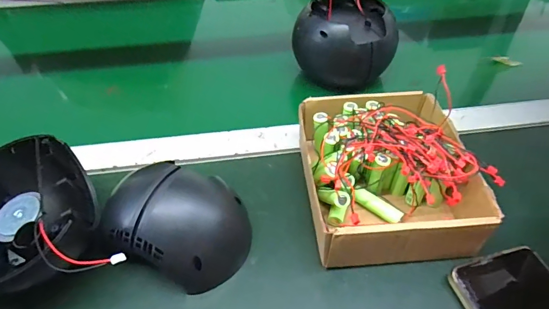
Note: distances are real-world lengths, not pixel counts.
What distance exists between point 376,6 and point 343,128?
0.211 meters

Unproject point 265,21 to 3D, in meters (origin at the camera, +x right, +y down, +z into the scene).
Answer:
(-0.018, -0.270, 0.774)

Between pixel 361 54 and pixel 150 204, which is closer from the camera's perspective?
pixel 150 204

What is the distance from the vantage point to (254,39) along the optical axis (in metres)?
0.787

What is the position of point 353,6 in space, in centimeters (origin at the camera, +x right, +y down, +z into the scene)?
(10.3, -19.2, 49.2)

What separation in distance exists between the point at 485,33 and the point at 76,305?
959mm

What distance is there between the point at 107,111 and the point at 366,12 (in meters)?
0.514

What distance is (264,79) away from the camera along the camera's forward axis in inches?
32.51

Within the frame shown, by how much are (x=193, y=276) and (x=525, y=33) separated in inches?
36.76

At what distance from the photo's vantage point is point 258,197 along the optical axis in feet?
1.226

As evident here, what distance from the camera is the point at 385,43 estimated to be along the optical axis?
1.494 ft

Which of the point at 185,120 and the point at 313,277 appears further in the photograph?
the point at 185,120

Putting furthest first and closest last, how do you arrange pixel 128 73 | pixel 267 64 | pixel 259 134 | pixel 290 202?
pixel 267 64
pixel 128 73
pixel 259 134
pixel 290 202

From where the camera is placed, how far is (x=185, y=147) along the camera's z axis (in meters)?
0.426

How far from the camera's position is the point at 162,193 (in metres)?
0.297

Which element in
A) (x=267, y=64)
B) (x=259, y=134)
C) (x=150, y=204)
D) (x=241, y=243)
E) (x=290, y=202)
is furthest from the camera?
(x=267, y=64)

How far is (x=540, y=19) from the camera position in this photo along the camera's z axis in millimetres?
858

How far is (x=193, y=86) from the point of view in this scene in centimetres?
79.6

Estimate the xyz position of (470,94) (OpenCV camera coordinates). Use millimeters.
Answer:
(495, -153, 960)

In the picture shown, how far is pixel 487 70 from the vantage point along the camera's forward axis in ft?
3.012

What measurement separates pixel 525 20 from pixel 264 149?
31.41 inches

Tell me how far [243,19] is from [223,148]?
0.432 m

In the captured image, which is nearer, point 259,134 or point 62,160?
point 62,160
